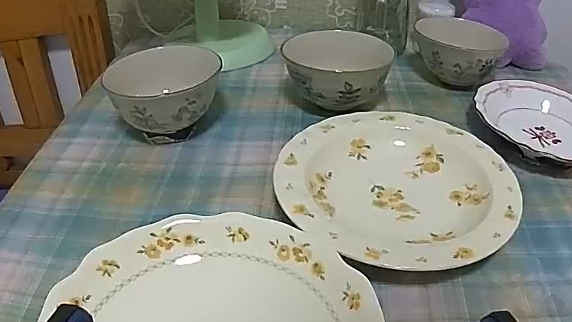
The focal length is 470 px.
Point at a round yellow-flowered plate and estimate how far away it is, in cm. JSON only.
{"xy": [398, 188], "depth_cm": 40.3}
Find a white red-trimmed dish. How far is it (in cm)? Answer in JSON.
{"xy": [547, 125], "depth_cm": 48.9}
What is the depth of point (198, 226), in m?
0.333
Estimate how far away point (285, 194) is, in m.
0.358
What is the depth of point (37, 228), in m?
0.374
